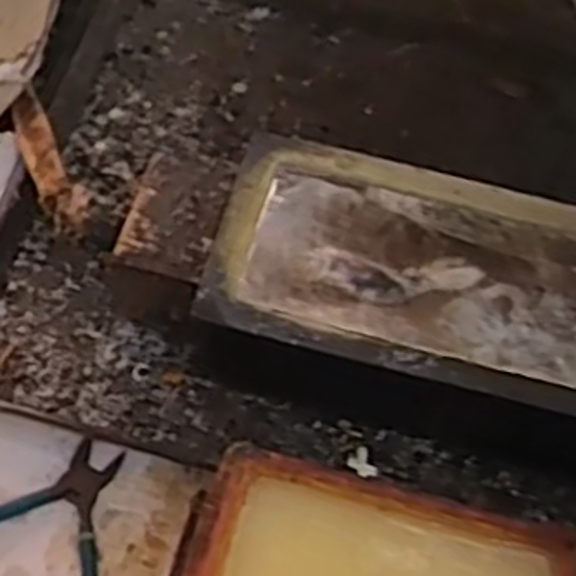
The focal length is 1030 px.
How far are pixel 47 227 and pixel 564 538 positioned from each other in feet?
1.267

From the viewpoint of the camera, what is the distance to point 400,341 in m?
0.578

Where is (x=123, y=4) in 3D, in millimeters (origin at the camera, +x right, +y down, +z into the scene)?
(-128, -218, 823)

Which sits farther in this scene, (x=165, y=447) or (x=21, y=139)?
(x=21, y=139)

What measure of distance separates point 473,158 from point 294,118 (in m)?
0.132

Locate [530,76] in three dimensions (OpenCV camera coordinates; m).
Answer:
(0.185, -0.160, 0.819)

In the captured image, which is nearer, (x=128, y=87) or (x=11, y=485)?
(x=11, y=485)

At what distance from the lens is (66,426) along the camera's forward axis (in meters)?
0.621

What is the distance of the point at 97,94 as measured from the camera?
771mm

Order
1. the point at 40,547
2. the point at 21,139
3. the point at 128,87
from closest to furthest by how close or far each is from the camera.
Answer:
the point at 40,547, the point at 21,139, the point at 128,87

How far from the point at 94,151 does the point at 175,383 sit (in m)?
0.194

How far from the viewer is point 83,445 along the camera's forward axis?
61.2 cm

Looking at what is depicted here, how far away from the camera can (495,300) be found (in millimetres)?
600

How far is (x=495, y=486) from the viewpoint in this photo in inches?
24.43

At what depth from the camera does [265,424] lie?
0.632 metres

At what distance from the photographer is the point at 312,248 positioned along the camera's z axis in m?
0.609

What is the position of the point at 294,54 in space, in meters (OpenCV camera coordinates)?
(0.005, -0.176, 0.810)

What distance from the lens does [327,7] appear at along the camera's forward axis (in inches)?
32.82

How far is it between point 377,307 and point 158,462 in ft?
0.530

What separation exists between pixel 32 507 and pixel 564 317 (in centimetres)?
32.8

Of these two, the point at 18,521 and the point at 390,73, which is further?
the point at 390,73

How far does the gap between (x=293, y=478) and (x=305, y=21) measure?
0.412m

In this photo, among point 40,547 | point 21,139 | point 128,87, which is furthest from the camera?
point 128,87
